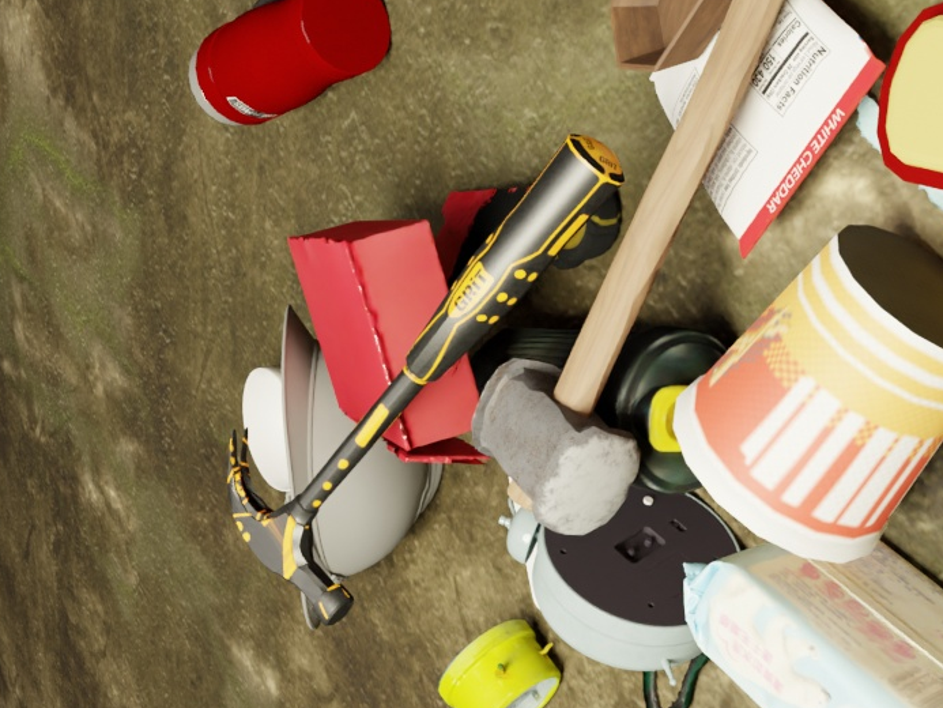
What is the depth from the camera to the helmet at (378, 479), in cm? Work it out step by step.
Opposite edges: (282, 329), (438, 494)
True span across the line of sight ≈ 18.1 cm
Span in the image = √((438 - 282)² + (494 - 329)²) = 227 px
Focal length ≈ 1250 px
Distance = focal length × true span / span in the image = 1250 × 18.1 / 227 = 99.7 cm
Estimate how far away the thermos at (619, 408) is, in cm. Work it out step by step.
Opposite edges: (477, 351), (726, 350)
True span across the line of sight ≈ 15.2 cm
Span in the image = √((726 - 477)² + (351 - 350)²) = 249 px
Distance = focal length × true span / span in the image = 1250 × 15.2 / 249 = 76.3 cm
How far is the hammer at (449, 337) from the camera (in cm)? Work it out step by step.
Opposite edges: (576, 133), (264, 565)
True span across the line of sight ≈ 28.9 cm
Span in the image = √((576 - 264)² + (565 - 133)²) = 533 px
Distance = focal length × true span / span in the image = 1250 × 28.9 / 533 = 67.8 cm
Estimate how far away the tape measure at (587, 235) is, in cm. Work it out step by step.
Opposite edges: (621, 190), (557, 268)
True span across the line of sight ≈ 6.5 cm
Span in the image = √((621 - 557)² + (268 - 190)²) = 101 px
Distance = focal length × true span / span in the image = 1250 × 6.5 / 101 = 80.4 cm
